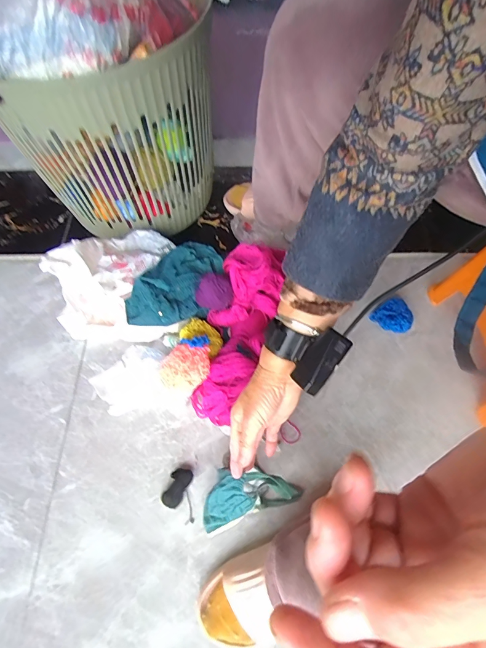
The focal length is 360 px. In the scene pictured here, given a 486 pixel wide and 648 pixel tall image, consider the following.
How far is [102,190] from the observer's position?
2.163 feet

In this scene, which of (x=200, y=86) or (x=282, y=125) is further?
(x=200, y=86)

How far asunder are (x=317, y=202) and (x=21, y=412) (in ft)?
2.074

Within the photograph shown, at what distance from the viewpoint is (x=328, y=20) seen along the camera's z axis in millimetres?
340

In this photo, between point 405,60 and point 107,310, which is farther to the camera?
point 107,310

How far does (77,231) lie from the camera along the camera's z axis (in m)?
0.889

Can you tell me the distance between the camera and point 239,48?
1.209 metres

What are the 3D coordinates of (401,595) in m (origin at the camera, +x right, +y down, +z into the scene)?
(0.046, 0.080, 0.106)

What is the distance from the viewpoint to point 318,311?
0.387 m

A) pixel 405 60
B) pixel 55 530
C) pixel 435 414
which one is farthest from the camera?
pixel 435 414

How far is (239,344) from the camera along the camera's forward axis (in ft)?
2.087

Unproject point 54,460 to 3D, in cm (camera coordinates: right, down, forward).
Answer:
(-32.8, 23.7, 62.5)

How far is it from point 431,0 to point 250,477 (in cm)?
47.9

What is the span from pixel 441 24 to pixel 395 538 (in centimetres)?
29.0

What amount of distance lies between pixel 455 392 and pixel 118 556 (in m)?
0.625

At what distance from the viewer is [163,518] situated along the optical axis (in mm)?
574

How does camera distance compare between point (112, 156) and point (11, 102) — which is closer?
point (11, 102)

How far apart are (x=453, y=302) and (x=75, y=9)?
768 millimetres

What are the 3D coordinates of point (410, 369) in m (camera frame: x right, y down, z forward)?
(0.310, 0.084, 0.675)

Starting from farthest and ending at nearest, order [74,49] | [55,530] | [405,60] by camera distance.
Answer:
[55,530] → [74,49] → [405,60]

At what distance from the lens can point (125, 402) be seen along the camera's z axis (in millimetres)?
637

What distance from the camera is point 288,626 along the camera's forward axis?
0.394 ft

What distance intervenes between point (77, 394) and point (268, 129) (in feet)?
1.818
